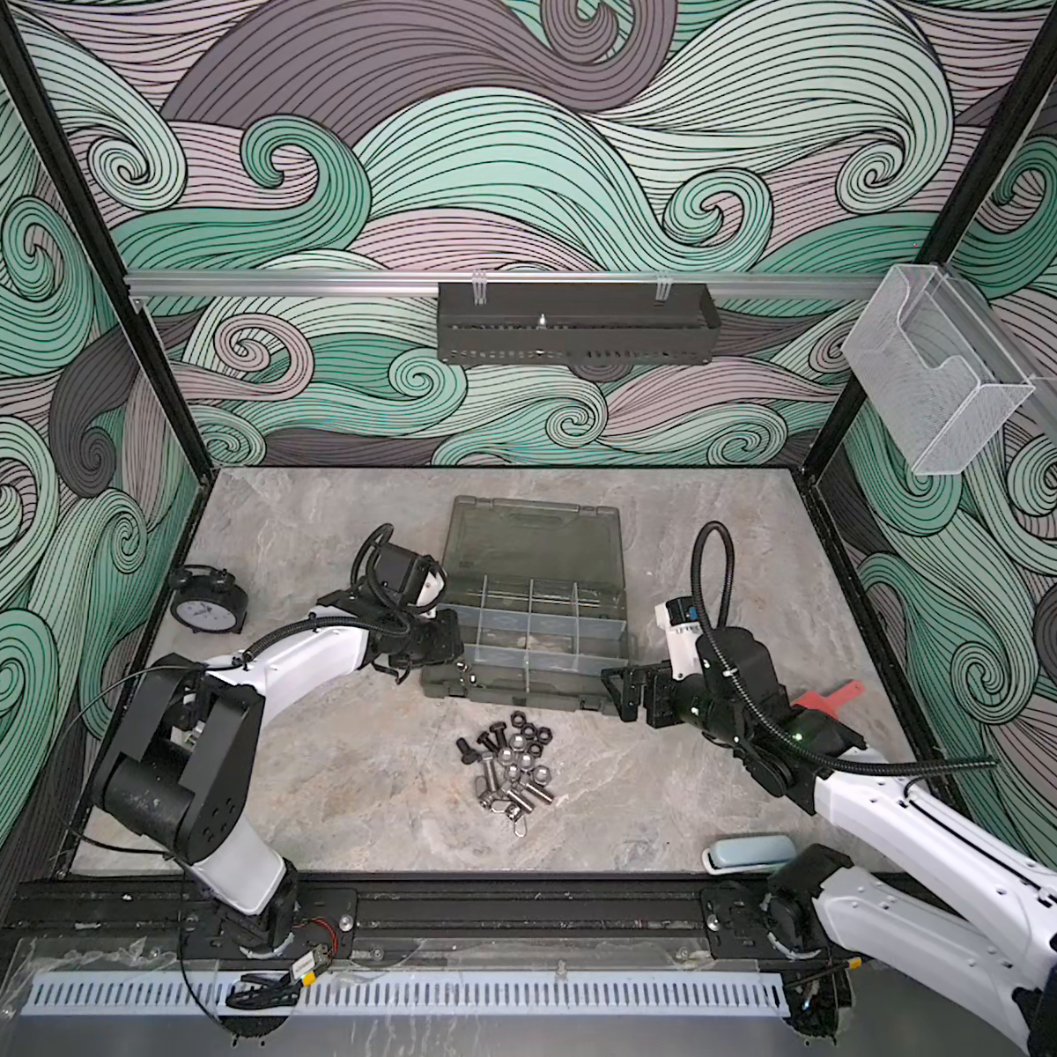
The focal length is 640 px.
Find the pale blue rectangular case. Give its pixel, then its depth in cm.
(732, 853), 76.3 cm
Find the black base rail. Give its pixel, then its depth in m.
(336, 921), 0.747 m
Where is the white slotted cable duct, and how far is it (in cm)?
(580, 993), 71.3 cm
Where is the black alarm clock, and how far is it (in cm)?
(208, 600), 94.6 cm
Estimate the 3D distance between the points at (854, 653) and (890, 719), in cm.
10.6
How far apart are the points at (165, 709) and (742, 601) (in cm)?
87.7
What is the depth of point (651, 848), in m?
0.810
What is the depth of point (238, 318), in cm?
103.2
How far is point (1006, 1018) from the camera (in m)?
0.464
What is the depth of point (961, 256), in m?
0.901
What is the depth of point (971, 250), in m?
0.882
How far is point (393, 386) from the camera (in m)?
1.144
